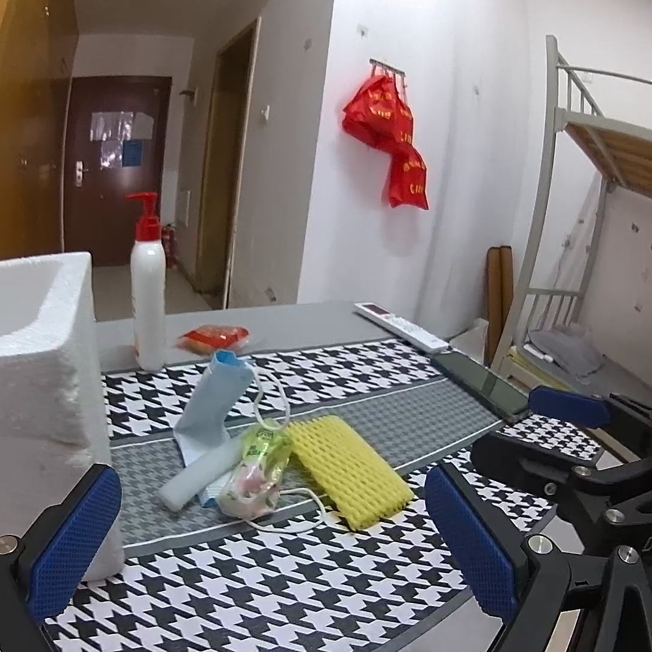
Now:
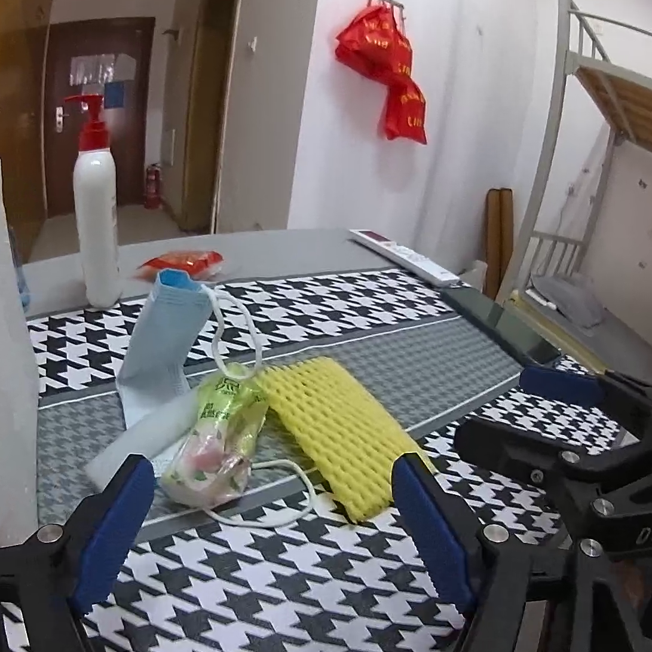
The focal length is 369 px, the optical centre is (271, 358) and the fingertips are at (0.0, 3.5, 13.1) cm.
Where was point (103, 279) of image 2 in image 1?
[154, 350]
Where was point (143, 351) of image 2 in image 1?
[199, 410]
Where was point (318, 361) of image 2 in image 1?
[327, 418]
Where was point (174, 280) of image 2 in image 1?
[224, 358]
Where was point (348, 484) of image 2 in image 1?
[349, 504]
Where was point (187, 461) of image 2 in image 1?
[238, 483]
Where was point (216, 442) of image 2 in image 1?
[259, 471]
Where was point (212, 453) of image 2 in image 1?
[255, 479]
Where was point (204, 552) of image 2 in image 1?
[247, 549]
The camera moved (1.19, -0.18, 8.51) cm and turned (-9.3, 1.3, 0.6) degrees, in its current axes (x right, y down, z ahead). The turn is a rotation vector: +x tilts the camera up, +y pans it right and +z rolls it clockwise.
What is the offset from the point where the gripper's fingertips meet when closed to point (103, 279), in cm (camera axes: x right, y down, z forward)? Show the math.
In image 1: (154, 350)
Lens distortion: too large to triangulate
Estimated depth ~ 30.5 cm
Right of the camera ~ -15.3 cm
Down from the camera ~ -7.1 cm
Offset = (right, down, depth) - fingertips = (-15.3, -7.1, 30.5) - (0.0, 3.5, 13.1) = (-15.3, -10.6, 17.4) cm
Is that point where the fingertips would close? no
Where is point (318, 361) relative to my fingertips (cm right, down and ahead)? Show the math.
In image 1: (327, 418)
Lens distortion: small
Without the rotation = (327, 418) rotated by (9.3, -1.3, -0.6) degrees = (318, 357)
Shift in y = 357 - 361 = -4 px, too small to triangulate
Estimated depth ~ 25.9 cm
Right of the camera = (x - centre x) * depth / focal length = (318 - 271) * 25.9 / 369 = 3.3 cm
Down from the camera = (y - centre y) * depth / focal length = (361 - 358) * 25.9 / 369 = 0.2 cm
Offset = (right, down, depth) - fingertips = (3.3, 0.2, 25.9) - (0.0, 3.5, 13.1) = (3.3, -3.3, 12.8) cm
Is that point where the fingertips would close? no
